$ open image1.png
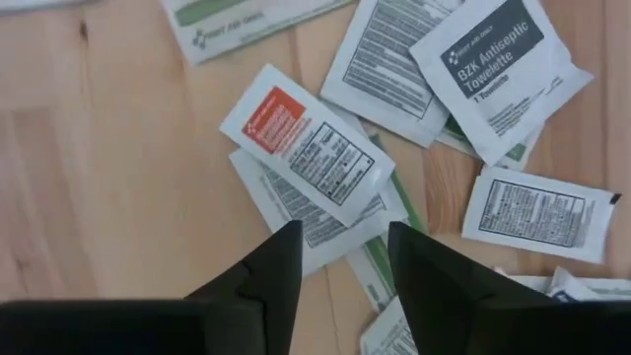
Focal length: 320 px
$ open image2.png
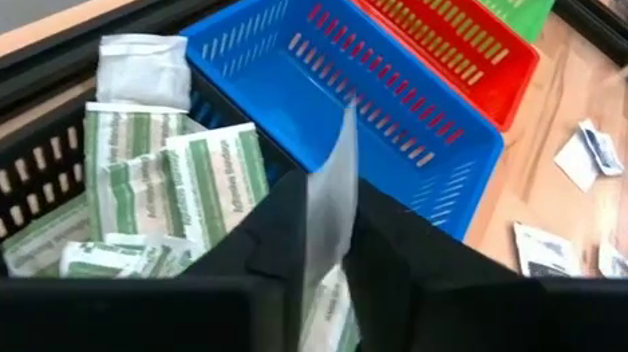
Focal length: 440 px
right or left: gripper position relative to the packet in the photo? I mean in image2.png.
right

